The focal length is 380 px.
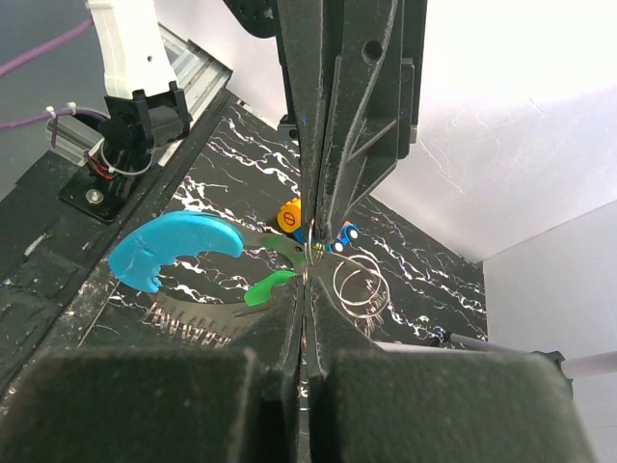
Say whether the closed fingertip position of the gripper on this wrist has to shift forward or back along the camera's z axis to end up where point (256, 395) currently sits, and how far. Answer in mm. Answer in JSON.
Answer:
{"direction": "back", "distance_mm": 108}

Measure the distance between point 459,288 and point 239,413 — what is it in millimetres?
886

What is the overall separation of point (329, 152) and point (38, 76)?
1.840 feet

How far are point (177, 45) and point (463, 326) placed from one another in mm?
790

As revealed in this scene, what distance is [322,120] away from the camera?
15.8 cm

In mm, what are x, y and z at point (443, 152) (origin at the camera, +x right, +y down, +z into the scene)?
(269, -164, 751)

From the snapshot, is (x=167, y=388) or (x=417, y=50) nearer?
(x=167, y=388)

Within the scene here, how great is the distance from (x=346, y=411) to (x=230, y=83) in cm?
79.9

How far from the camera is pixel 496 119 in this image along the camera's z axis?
0.67 meters

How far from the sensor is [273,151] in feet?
2.33

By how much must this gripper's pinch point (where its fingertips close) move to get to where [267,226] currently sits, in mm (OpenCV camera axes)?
(-67, -35, 474)

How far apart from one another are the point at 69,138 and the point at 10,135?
0.06 metres

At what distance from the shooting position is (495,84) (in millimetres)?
628

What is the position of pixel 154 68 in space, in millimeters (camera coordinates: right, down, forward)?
(-170, -184, 414)

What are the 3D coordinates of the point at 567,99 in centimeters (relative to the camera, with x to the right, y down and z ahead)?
(43.0, -22.5, 62.1)

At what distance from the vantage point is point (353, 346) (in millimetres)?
81

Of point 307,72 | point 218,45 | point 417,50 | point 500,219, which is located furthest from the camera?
point 500,219

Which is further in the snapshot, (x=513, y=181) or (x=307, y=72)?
(x=513, y=181)

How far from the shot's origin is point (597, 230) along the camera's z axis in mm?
747

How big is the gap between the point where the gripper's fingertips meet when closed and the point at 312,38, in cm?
10.2

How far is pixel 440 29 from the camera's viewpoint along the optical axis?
0.58 m

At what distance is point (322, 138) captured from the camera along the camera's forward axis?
15.8 centimetres

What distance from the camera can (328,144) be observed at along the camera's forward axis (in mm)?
153

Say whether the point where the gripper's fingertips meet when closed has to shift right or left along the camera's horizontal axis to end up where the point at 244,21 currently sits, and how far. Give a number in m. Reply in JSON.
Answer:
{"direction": "left", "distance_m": 0.046}

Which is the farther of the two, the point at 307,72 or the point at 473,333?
the point at 473,333

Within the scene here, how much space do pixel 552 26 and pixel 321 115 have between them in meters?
0.58

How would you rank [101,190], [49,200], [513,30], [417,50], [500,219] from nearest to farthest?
[417,50], [49,200], [101,190], [513,30], [500,219]
